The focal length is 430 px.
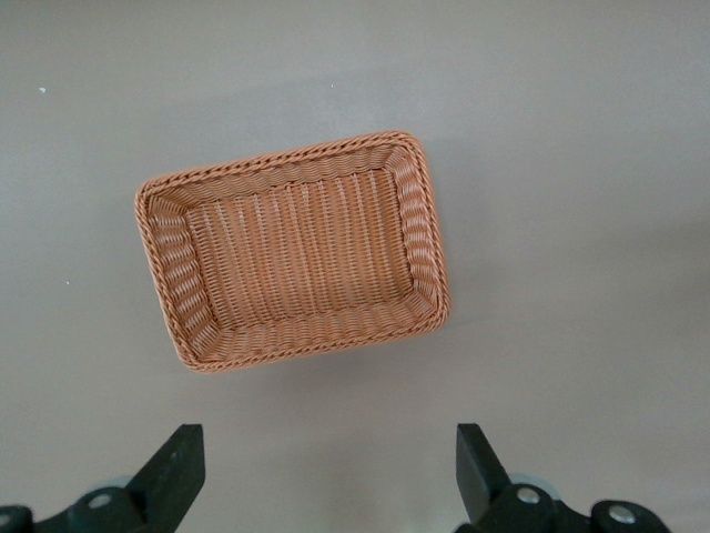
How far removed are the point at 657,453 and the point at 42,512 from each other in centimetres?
89.6

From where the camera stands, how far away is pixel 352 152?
19.49 inches

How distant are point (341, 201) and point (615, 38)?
391mm

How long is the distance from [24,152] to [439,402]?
63.0 centimetres

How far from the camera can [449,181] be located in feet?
1.805

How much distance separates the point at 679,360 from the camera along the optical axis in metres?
0.599

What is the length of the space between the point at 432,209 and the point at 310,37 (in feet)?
0.839

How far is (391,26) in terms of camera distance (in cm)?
51.6

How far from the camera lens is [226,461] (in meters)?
0.611

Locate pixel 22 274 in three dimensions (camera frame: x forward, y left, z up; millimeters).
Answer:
(559, 441, -5)

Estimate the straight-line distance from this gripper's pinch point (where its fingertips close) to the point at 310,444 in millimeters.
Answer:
485

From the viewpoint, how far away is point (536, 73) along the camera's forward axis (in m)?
0.529

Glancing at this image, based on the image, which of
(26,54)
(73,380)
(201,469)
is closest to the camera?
(201,469)

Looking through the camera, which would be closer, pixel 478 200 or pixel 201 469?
pixel 201 469

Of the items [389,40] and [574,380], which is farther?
[574,380]

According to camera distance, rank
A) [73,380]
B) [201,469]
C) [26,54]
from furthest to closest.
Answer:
[73,380] → [26,54] → [201,469]

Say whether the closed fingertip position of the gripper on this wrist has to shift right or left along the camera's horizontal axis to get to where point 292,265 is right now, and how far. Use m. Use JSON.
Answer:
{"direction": "left", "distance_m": 0.076}

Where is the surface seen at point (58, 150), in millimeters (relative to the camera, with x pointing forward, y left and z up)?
(533, 376, 151)

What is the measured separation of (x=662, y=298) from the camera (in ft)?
1.912

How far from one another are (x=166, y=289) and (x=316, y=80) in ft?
1.020

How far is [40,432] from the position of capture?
0.598 metres

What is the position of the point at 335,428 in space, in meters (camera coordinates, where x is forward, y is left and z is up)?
(0.605, 0.032, -0.221)

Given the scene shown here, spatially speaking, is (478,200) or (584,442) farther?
(584,442)

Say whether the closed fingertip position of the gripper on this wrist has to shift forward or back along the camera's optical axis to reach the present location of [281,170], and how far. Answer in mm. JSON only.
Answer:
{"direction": "forward", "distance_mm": 338}

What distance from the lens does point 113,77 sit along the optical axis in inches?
20.46

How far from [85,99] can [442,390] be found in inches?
23.35

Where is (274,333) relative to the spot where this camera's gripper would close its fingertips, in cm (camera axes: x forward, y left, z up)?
(39.6, 9.9, -1.9)
